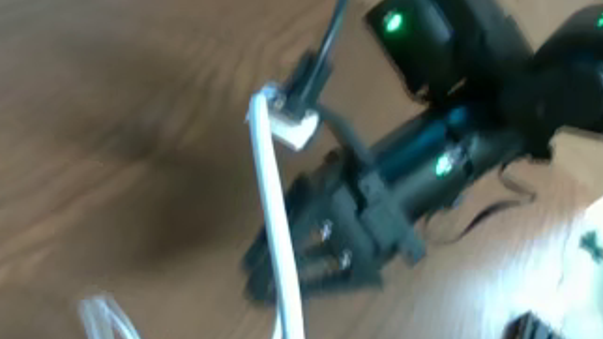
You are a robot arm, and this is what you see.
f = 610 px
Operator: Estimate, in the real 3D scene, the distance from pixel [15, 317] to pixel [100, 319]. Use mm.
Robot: 58 mm
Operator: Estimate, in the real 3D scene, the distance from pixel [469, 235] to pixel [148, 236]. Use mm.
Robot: 394 mm
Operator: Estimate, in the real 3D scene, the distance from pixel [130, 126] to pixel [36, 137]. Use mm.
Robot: 88 mm
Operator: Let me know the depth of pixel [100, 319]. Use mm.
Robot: 447 mm
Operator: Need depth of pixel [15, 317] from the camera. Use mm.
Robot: 418 mm
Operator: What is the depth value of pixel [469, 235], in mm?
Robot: 727 mm
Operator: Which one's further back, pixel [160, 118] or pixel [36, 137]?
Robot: pixel [160, 118]
